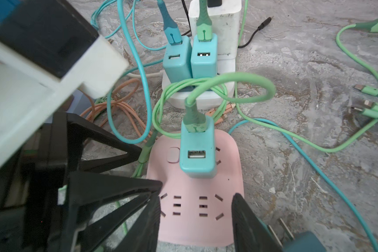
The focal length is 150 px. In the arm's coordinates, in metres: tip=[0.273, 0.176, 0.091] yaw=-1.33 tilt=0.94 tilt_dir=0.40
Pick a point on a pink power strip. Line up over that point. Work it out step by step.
Pink power strip: at (198, 217)
Going straight down, the gripper lands at: (202, 200)
Error right in the picture ≈ -0.004 m
Error up in the picture ≈ -0.013 m
Picture right, in the arm's axes = (cos(yaw), sin(yaw)) = (cos(-1.33), sin(-1.33)) = (0.238, -0.971)
Picture up, in the arm's axes = (-sin(yaw), cos(yaw)) = (0.971, 0.238)
Move = error right × picture right + error up × picture up = -0.004 × (0.238, -0.971) + (-0.013) × (0.971, 0.238) = (-0.014, 0.001) m
New position = tip + move = (0.273, 0.176) + (-0.014, 0.001) = (0.259, 0.177) m
Distance to move = √((-0.014)² + 0.001²) = 0.014 m
Already lined up (within 0.02 m)? 0.014 < 0.02, so yes
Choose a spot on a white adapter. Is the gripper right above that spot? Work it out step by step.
White adapter: at (220, 24)
Going straight down, the gripper lands at: (202, 200)
Error right in the picture ≈ 0.033 m
Error up in the picture ≈ 0.154 m
Picture right, in the arm's axes = (cos(yaw), sin(yaw)) = (cos(-1.33), sin(-1.33)) = (0.238, -0.971)
Picture up, in the arm's axes = (-sin(yaw), cos(yaw)) = (0.971, 0.238)
Move = error right × picture right + error up × picture up = 0.033 × (0.238, -0.971) + 0.154 × (0.971, 0.238) = (0.157, 0.005) m
New position = tip + move = (0.273, 0.176) + (0.157, 0.005) = (0.430, 0.181) m
Distance to move = √(0.157² + 0.005²) = 0.157 m
Lined up (within 0.02 m)? 0.157 ≥ 0.02, so no
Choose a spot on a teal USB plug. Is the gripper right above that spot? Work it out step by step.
Teal USB plug: at (198, 154)
Going straight down, the gripper lands at: (202, 200)
Error right in the picture ≈ 0.006 m (measured parallel to the ground, though from here the point appears left of the landing spot)
Error up in the picture ≈ 0.028 m
Picture right, in the arm's axes = (cos(yaw), sin(yaw)) = (cos(-1.33), sin(-1.33)) = (0.238, -0.971)
Picture up, in the arm's axes = (-sin(yaw), cos(yaw)) = (0.971, 0.238)
Move = error right × picture right + error up × picture up = 0.006 × (0.238, -0.971) + 0.028 × (0.971, 0.238) = (0.029, 0.001) m
New position = tip + move = (0.273, 0.176) + (0.029, 0.001) = (0.302, 0.177) m
Distance to move = √(0.029² + 0.001²) = 0.029 m
Lined up (within 0.02 m)? 0.029 ≥ 0.02, so no
